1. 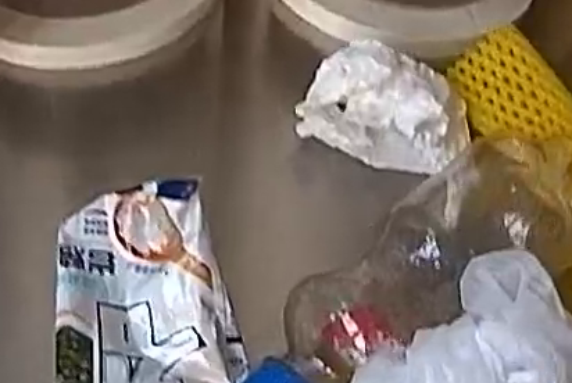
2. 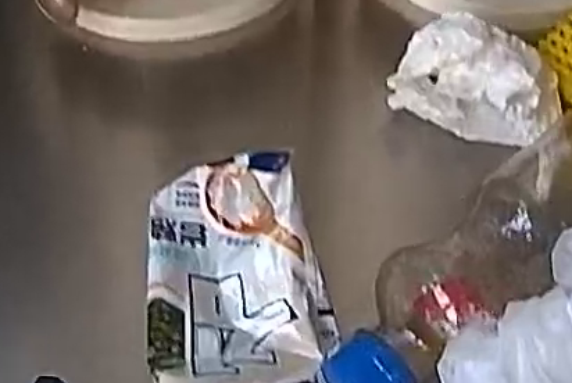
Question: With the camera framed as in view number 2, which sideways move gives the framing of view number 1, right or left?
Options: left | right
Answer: right

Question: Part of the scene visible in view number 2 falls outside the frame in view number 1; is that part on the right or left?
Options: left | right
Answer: left

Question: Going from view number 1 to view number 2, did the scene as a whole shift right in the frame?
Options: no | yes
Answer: yes

